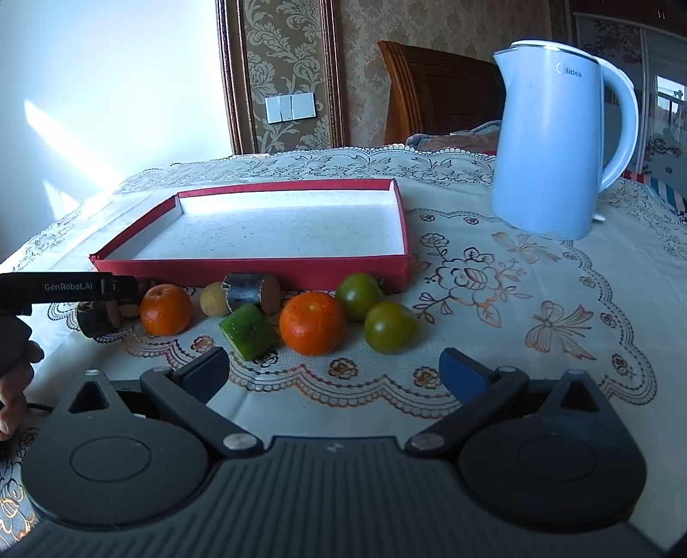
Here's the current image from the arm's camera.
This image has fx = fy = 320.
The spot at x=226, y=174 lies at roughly sixty-one centimetres from the camera.
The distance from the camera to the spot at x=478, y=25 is one hundred twenty-four centimetres.
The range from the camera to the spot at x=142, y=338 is twenty-two centimetres.
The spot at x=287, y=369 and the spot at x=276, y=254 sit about fourteen centimetres from each other.
